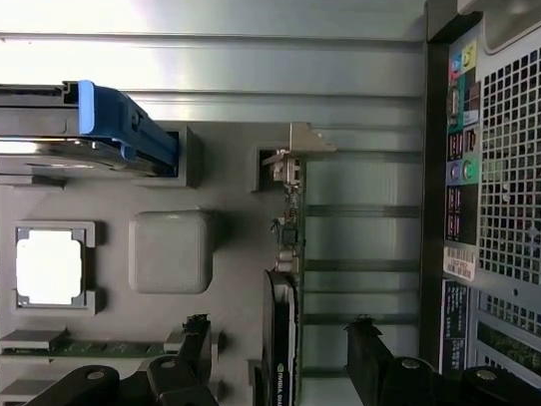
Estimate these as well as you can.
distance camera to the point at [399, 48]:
0.285 m
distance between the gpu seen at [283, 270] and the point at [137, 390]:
0.125 m
